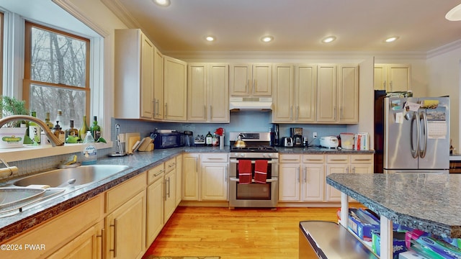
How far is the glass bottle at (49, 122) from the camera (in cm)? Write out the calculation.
Edge pixels: (46, 112), (51, 129)
True size ≈ 14.8 cm
Apparent size = √((51 − 46)² + (129 − 112)²) = 18 px
Focal length ≈ 190 px
Depth = focal length × true size / apparent size = 190 × 14.8 / 18 = 156.2 cm
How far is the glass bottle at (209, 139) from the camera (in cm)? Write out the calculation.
Edge pixels: (209, 131), (209, 146)
True size ≈ 25.9 cm
Apparent size = 146 − 131 = 15 px
Depth = focal length × true size / apparent size = 190 × 25.9 / 15 = 328.1 cm
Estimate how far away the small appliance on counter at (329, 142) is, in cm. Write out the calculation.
Edge pixels: (319, 142), (339, 142)
True size ≈ 31.8 cm
Apparent size = 339 − 319 = 20 px
Depth = focal length × true size / apparent size = 190 × 31.8 / 20 = 302.1 cm
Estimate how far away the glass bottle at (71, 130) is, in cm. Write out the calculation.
Edge pixels: (72, 119), (72, 142)
True size ≈ 21.4 cm
Apparent size = 142 − 119 = 23 px
Depth = focal length × true size / apparent size = 190 × 21.4 / 23 = 176.8 cm
